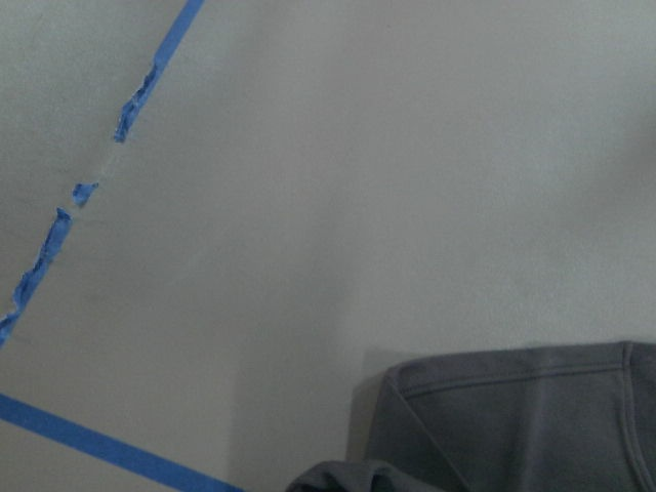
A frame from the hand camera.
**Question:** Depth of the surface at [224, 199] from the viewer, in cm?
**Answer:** 26.3 centimetres

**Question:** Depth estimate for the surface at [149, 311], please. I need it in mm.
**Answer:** 241 millimetres

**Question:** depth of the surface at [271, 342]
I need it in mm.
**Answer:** 241 millimetres

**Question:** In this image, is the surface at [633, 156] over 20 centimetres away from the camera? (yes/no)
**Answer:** Yes

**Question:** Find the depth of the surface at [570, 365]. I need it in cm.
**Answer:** 24.9 centimetres

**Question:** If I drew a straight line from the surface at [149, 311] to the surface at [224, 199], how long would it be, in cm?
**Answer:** 7.1 centimetres

